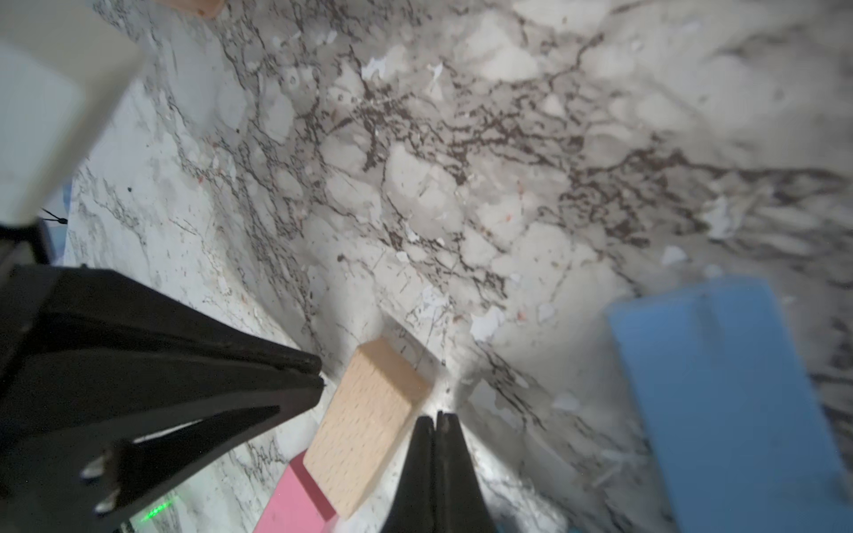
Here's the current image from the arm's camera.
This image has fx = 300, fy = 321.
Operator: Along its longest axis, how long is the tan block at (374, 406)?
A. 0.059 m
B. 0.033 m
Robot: A
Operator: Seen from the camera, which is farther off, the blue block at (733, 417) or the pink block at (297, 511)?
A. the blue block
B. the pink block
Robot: B
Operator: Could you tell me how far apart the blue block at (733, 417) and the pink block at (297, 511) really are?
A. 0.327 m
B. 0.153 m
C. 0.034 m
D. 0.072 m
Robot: B
